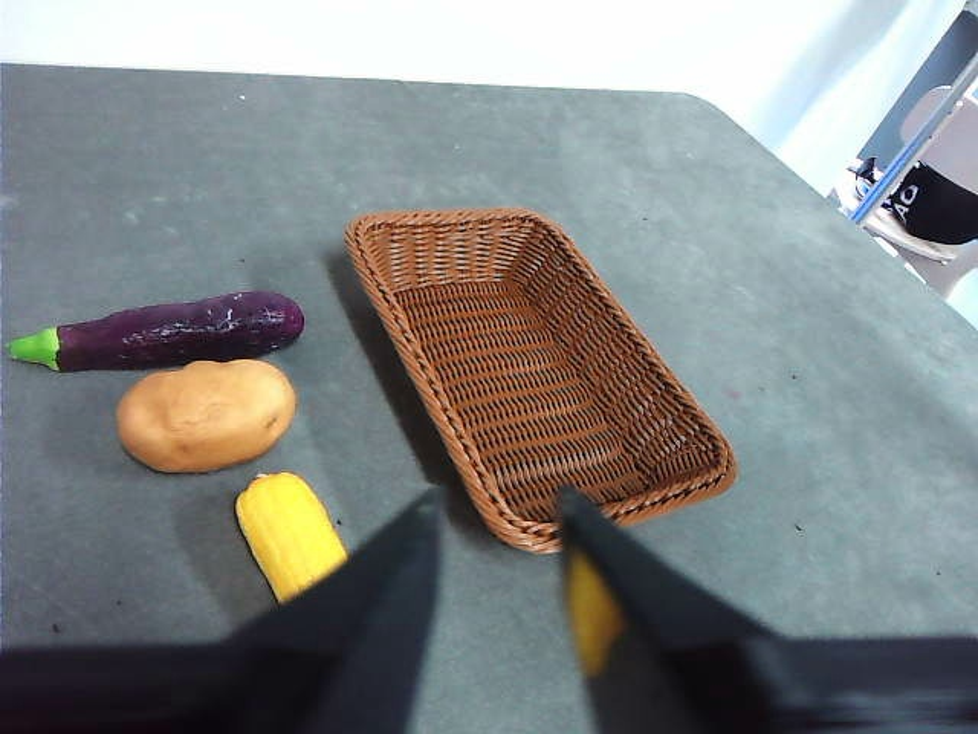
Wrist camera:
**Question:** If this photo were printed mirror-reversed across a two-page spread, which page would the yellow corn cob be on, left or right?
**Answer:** Right.

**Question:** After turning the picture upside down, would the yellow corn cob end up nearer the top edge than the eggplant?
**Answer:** Yes.

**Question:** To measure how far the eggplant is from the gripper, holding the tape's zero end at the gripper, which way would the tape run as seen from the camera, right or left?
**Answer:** Left.

